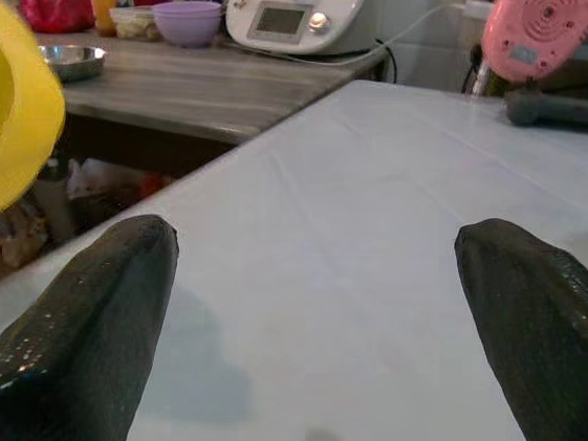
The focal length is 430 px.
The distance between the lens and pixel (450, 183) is 35.4 centimetres.
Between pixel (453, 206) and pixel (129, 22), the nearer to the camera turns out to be pixel (453, 206).
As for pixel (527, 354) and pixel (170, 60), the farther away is pixel (170, 60).
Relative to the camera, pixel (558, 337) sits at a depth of 6.5 centimetres.
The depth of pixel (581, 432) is 6.2 centimetres.
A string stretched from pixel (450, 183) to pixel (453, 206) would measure 4.3 centimetres.
